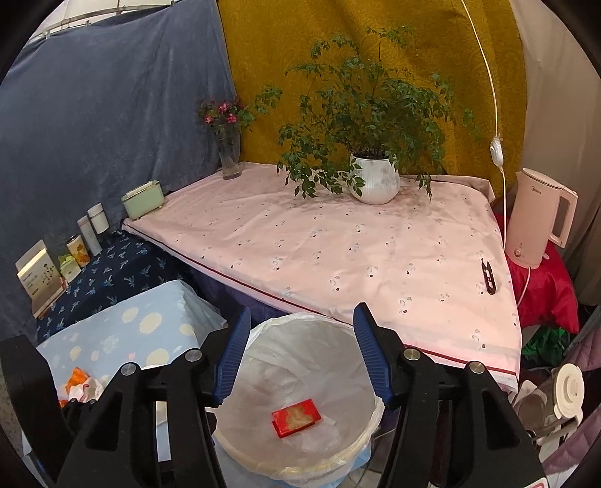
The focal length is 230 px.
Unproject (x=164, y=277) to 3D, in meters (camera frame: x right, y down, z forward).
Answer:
(-0.561, 0.104, 0.830)

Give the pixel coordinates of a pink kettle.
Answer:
(537, 221)

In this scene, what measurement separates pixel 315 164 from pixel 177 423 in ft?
2.169

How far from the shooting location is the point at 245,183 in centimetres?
96.2

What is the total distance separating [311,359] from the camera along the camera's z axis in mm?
416

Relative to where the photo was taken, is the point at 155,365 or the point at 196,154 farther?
the point at 196,154

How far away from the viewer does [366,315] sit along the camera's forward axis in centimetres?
10.6

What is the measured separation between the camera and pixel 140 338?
14.37 inches

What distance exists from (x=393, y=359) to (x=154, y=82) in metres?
1.299

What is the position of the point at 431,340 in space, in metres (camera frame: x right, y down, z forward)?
(0.182, 0.123, 0.273)

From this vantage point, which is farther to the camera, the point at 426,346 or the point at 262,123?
the point at 262,123

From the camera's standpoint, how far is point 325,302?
36.3 centimetres

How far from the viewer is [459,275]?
0.370 meters

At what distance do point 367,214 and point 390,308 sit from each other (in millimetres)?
323

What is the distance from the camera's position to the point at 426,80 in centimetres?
49.4

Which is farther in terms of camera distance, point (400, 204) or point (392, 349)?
point (400, 204)

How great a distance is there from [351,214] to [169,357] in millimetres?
537

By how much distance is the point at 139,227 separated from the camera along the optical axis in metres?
0.749
